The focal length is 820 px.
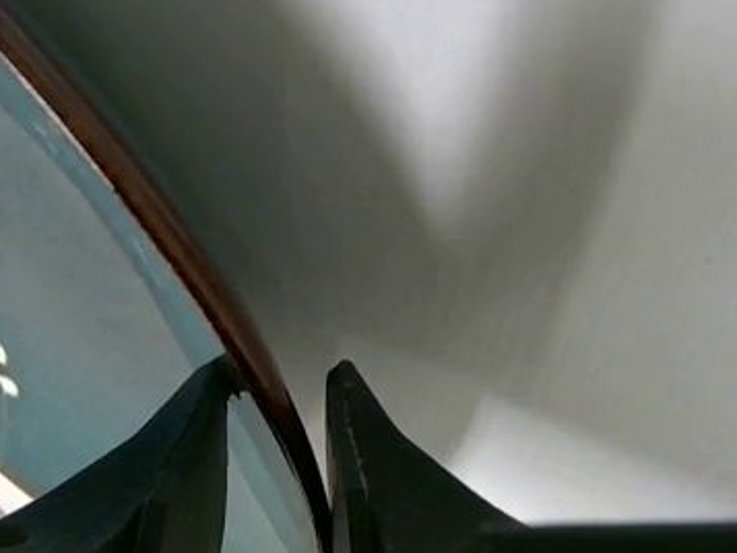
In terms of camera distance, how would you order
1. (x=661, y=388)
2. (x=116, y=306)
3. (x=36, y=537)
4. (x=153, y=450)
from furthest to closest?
1. (x=116, y=306)
2. (x=661, y=388)
3. (x=153, y=450)
4. (x=36, y=537)

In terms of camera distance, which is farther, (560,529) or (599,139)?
(599,139)

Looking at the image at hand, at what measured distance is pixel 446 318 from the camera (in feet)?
0.488

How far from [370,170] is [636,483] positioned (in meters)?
0.077

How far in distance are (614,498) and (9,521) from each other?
11.9 centimetres

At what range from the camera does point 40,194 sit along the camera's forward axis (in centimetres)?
14.6

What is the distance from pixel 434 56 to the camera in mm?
111

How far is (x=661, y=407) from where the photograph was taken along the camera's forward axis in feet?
0.448

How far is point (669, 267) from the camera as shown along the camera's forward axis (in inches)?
4.59

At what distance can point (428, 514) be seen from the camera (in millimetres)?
81

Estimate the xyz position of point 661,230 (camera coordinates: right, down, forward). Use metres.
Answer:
(0.039, -0.006, 0.113)

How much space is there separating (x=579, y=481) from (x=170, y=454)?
0.094m

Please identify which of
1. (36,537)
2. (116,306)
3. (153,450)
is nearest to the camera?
(36,537)

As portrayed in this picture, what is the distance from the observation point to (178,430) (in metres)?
0.107

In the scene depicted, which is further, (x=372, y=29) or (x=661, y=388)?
(x=661, y=388)

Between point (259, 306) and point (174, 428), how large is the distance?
0.071 metres

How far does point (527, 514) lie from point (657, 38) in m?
0.118

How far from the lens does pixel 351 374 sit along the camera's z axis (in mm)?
136

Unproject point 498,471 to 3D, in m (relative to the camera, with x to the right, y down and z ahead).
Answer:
(0.027, 0.041, 0.176)

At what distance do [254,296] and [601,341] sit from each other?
0.074 meters

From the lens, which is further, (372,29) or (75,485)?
(372,29)

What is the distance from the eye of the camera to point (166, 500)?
8.4 centimetres

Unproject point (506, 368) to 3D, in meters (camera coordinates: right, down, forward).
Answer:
(0.025, 0.017, 0.150)
